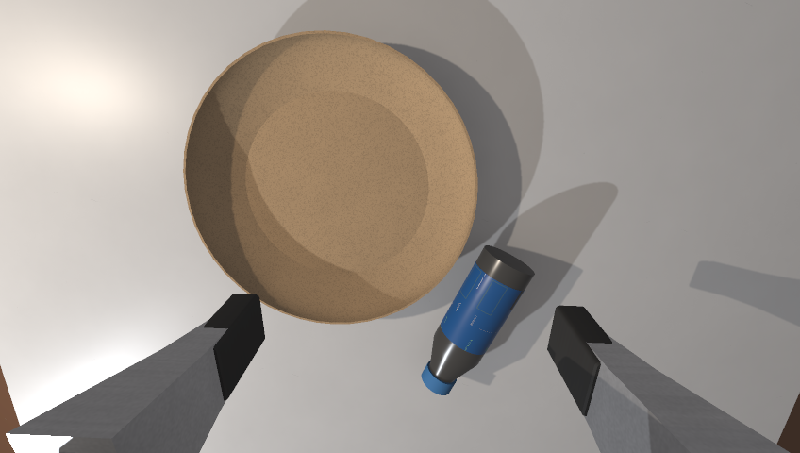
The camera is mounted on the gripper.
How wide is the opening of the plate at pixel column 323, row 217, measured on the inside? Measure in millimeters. About 225 millimeters.
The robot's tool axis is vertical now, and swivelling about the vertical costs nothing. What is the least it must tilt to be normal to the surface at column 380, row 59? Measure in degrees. About 42 deg.
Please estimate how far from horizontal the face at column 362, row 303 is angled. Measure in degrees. About 37 deg.
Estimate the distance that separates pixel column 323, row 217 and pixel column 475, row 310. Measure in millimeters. About 150 millimeters.
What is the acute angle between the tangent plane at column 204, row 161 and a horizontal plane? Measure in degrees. About 41 deg.
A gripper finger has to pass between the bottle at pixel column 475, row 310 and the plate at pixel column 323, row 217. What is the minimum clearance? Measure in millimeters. About 19 millimeters.
